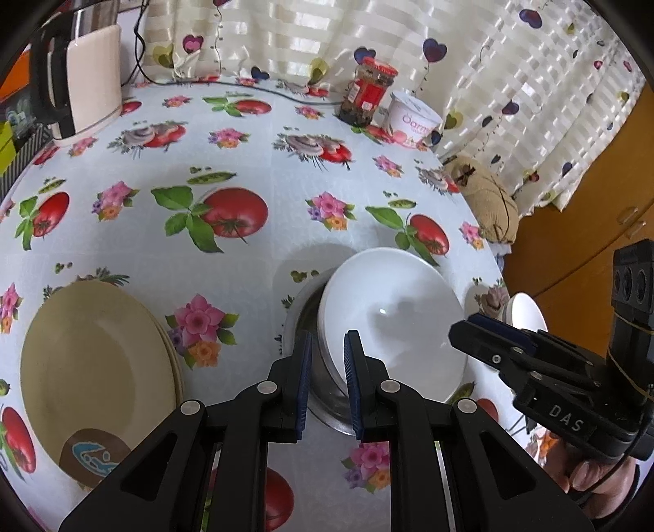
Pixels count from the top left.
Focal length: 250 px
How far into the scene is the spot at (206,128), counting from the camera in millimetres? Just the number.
282
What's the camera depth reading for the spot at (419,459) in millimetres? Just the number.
46
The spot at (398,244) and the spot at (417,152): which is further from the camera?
spot at (417,152)
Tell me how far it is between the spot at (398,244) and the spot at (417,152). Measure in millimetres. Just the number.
286
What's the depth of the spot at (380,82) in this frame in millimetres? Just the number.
322
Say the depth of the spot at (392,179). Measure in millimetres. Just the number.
352
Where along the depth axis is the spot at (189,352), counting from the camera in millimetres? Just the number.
160
